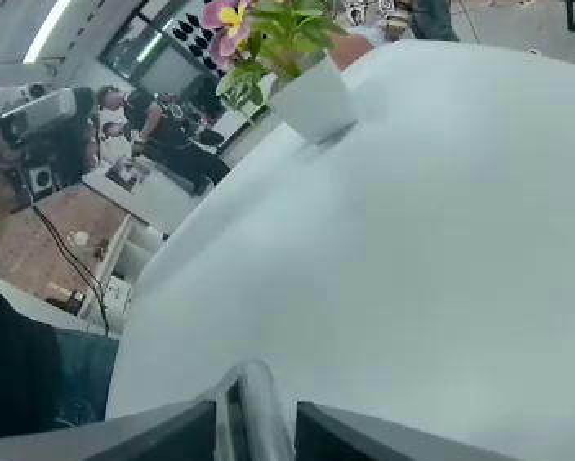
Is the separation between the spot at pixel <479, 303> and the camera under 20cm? yes
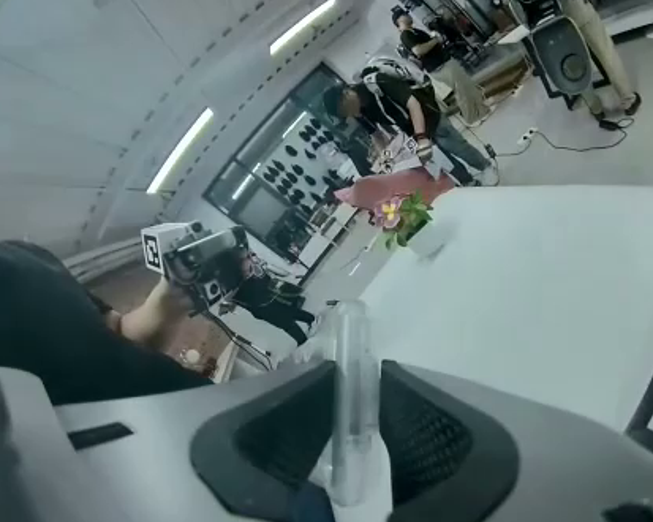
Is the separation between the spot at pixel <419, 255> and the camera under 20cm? no
